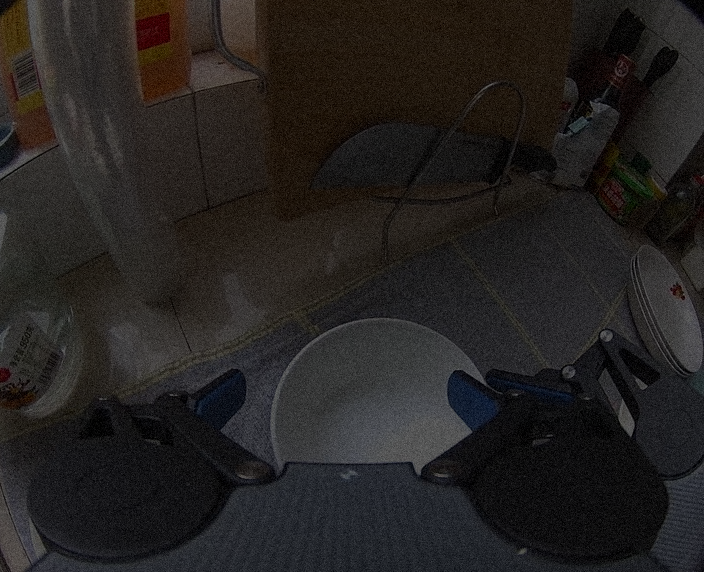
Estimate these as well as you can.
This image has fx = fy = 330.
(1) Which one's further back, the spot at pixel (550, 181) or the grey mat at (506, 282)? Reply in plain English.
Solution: Farther: the spot at pixel (550, 181)
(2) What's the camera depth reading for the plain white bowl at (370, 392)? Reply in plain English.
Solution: Close to 0.175 meters.
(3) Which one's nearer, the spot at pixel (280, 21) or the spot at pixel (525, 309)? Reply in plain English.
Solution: The spot at pixel (280, 21) is in front.
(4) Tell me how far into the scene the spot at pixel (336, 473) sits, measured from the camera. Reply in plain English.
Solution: The depth is 0.056 meters.
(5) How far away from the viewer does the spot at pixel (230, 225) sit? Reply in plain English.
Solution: It's roughly 0.249 meters from the lens.
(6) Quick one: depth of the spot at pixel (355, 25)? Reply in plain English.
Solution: The depth is 0.130 meters.
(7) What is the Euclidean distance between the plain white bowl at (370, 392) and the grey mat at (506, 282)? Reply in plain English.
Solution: About 0.173 meters.
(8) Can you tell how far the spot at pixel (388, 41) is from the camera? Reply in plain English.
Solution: The spot at pixel (388, 41) sits about 0.145 meters away.
